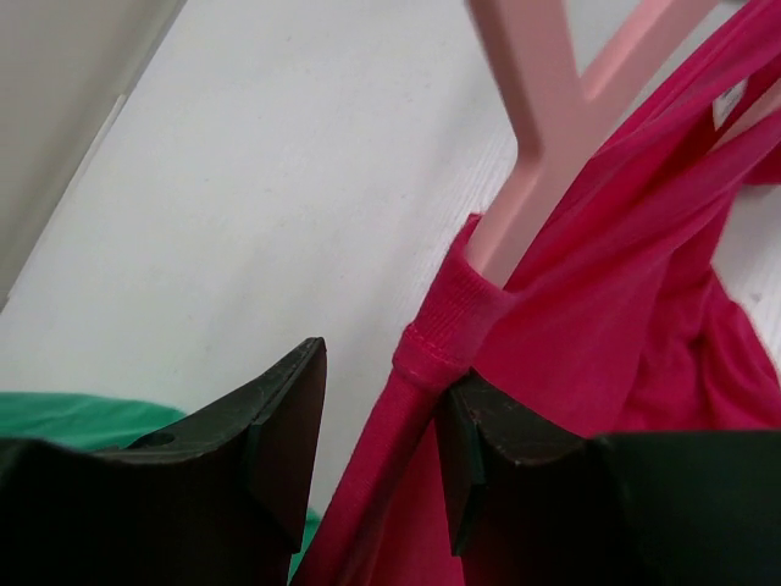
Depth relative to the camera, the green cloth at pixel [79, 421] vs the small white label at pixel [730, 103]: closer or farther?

farther

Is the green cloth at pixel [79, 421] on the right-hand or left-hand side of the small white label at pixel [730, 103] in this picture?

left

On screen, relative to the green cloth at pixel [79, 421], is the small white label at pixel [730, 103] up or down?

up

